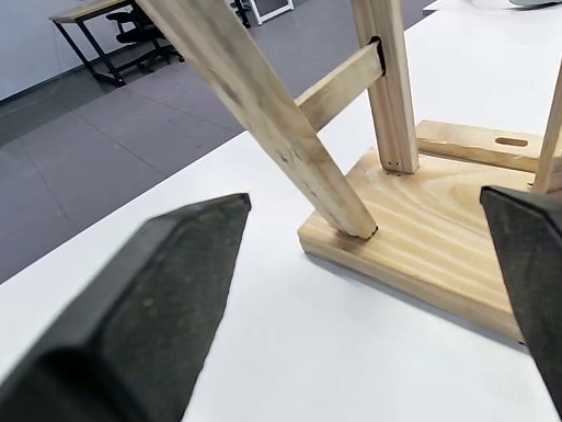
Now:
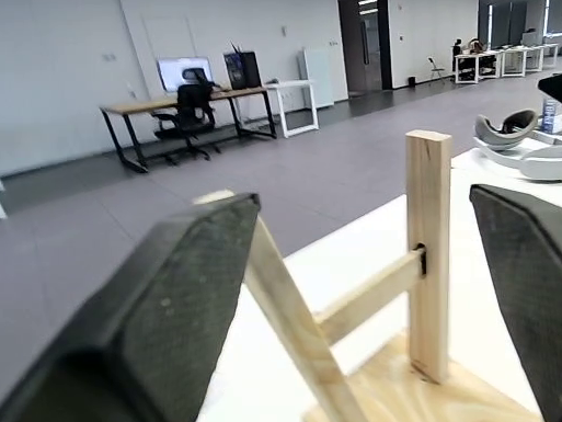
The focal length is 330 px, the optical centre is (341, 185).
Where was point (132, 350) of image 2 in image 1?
on the gripper
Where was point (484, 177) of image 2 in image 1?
[471, 13]
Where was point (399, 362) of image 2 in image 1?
[373, 171]
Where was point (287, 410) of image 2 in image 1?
[278, 230]
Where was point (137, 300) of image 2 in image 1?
on the gripper
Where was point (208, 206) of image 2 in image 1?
on the gripper
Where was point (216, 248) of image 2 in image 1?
on the gripper
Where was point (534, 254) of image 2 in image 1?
on the gripper
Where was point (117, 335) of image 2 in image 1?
on the gripper
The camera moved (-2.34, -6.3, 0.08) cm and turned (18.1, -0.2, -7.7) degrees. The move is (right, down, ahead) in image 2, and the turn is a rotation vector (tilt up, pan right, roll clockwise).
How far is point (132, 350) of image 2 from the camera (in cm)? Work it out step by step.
Match in image 1: it moves with the camera, so can't triangulate
Estimated depth ≈ 4.9 cm
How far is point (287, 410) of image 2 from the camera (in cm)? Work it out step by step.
Match in image 1: (278, 230)
Lens distortion: small
Without the rotation = (278, 230) rotated by (-18.1, 0.2, 7.7) degrees = (260, 334)
Disparity in y = 334 − 410 = -76 px
Pixels from centre = 334 − 185 = 149 px
Depth = (focal length × move down − pixels from centre × move ahead) ÷ disparity = (330 × (-6.3) − 149 × 0.08) ÷ (-76) = (-2079 − 11.92) ÷ (-76) = -2090.92 ÷ (-76) = 27.5 cm
